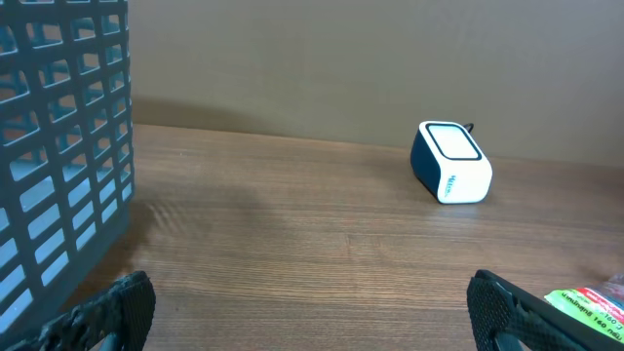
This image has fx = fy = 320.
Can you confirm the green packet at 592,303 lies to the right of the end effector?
Yes

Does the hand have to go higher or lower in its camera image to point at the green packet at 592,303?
Down

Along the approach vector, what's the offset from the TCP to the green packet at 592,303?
15.1 cm

